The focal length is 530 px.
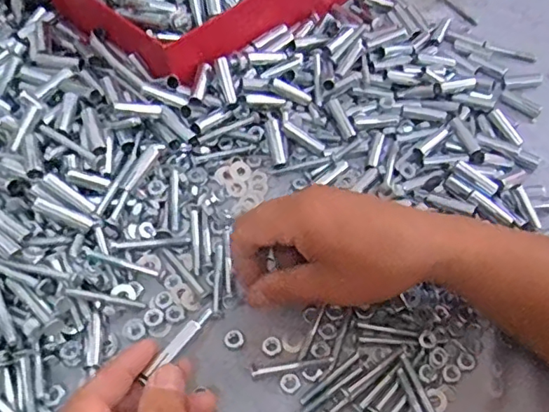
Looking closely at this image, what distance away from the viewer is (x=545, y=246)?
322mm

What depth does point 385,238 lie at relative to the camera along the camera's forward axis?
0.313 m

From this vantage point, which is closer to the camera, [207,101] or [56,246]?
[56,246]

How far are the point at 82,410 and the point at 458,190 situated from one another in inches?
11.85

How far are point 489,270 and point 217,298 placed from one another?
0.627ft

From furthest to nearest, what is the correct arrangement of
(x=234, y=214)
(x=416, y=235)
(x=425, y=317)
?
(x=234, y=214) > (x=425, y=317) > (x=416, y=235)

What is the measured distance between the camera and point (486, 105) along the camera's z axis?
18.17 inches

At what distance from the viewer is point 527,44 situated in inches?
20.32

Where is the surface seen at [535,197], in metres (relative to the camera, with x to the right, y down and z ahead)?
(0.215, -0.007, 0.415)

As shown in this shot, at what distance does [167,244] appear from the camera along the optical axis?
41.8 cm

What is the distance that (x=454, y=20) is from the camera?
546 mm

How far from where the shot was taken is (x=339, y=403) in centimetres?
34.7

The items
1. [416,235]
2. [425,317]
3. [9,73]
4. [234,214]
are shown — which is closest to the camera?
[416,235]

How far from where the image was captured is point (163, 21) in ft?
1.512

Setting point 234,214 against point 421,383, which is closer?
point 421,383

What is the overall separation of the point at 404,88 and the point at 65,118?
0.286 m

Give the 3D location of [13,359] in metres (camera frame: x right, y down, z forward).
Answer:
(-0.161, 0.097, 0.362)

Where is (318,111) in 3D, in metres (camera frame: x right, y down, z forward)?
(0.040, -0.083, 0.471)

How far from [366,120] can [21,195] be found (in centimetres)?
27.3

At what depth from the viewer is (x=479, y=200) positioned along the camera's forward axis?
399 mm

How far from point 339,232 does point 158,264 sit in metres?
0.161

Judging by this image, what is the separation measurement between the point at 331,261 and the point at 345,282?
1.6 centimetres

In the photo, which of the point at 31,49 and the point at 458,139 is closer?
the point at 458,139
